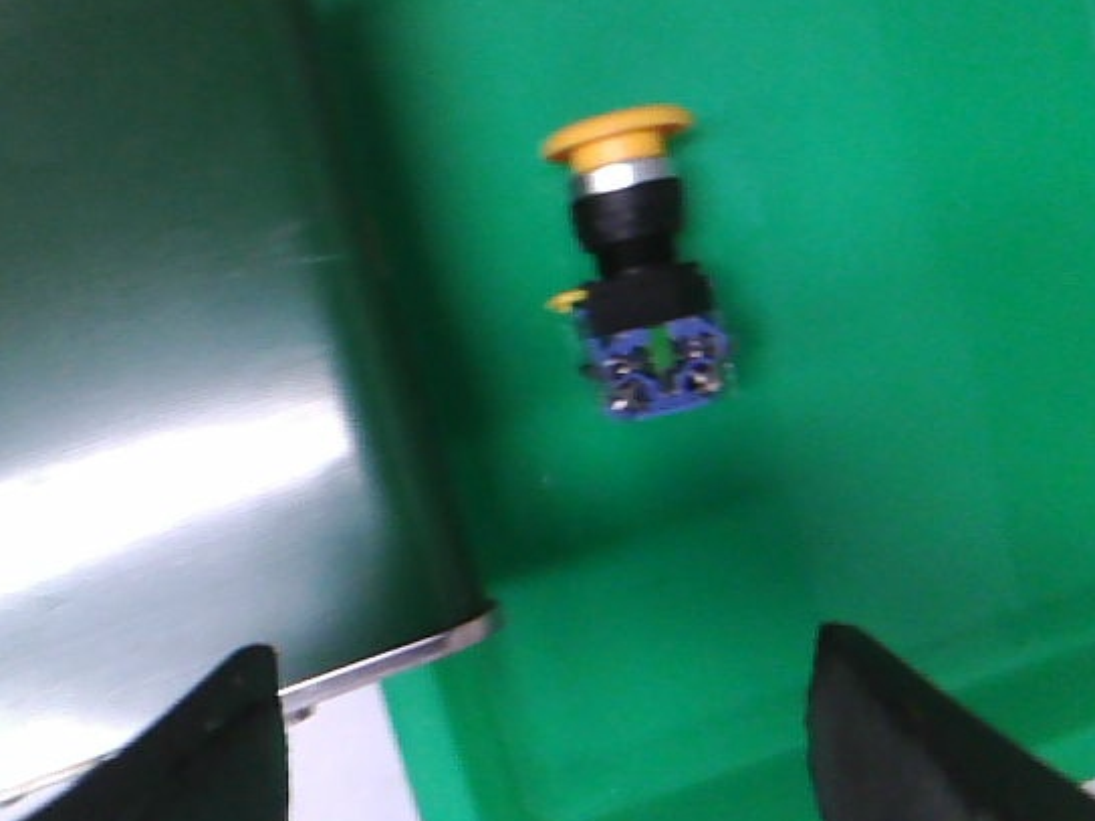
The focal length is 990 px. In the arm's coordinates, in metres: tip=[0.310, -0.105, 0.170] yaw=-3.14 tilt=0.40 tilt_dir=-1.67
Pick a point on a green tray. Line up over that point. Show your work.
Green tray: pixel (934, 170)
Going straight down, the gripper lands at: (535, 576)
Offset right in the image: about 0.115 m
Offset up in the image: about 0.112 m
Image right, in the arm's axes = (cos(yaw), sin(yaw)) = (cos(-3.14), sin(-3.14)) = (-1.000, -0.002)
Image up, in the arm's axes = (-sin(yaw), cos(yaw)) = (0.002, -1.000)
Move = offset right * image right + offset up * image up = 0.115 * (-1.000, -0.002) + 0.112 * (0.002, -1.000) = (-0.115, -0.112) m
Goal = tip + move = (0.310, -0.105) + (-0.115, -0.112) = (0.195, -0.217) m
Distance to move = sqrt((-0.115)^2 + (-0.112)^2) = 0.161 m
Lined up to begin with (within 0.02 m)? 0.161 >= 0.02, so no
